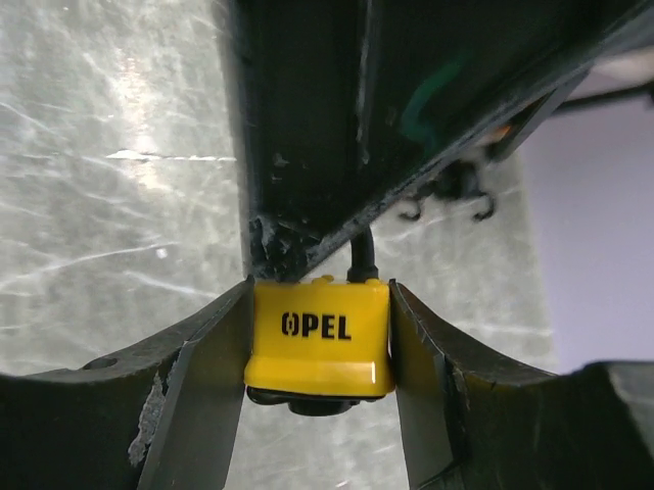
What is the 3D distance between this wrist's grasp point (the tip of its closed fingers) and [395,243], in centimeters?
35.0

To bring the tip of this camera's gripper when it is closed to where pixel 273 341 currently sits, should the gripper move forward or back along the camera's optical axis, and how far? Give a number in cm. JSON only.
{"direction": "back", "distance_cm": 2.0}

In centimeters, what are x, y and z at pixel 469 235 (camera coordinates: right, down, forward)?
(19.1, -1.1, 56.7)

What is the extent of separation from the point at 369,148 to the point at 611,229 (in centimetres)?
62.5

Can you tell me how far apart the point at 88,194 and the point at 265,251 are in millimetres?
290

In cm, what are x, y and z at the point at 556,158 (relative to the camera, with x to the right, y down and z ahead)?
(34.7, -13.2, 62.3)

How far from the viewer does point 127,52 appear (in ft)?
1.14

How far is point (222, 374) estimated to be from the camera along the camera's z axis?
0.348 ft

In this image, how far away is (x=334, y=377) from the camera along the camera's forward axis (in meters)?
0.12

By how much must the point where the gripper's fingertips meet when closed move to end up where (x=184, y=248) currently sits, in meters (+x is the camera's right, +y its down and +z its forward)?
(-0.127, -0.013, 0.204)

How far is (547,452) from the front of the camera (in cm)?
4.3

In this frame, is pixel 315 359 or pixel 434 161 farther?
pixel 315 359

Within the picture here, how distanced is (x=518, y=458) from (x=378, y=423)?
0.43m

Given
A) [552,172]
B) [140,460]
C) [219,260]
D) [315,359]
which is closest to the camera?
[140,460]

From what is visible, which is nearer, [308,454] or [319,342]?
[319,342]

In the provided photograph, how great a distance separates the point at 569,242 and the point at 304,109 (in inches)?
25.80

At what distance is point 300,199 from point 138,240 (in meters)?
0.29

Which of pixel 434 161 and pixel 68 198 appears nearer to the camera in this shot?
pixel 434 161

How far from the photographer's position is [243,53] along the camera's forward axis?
0.239ft

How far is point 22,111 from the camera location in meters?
0.30

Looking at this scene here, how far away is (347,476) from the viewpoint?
1.354 ft

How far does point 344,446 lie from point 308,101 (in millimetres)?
414

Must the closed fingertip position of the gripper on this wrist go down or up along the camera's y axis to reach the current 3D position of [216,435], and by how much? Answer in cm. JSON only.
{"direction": "down", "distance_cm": 3.1}

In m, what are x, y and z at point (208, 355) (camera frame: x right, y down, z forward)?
(-0.030, 0.027, 0.095)

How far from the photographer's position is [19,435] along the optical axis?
44 mm

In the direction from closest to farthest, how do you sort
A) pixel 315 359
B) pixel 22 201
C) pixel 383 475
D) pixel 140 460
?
pixel 140 460, pixel 315 359, pixel 22 201, pixel 383 475

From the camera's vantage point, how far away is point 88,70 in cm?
33.0
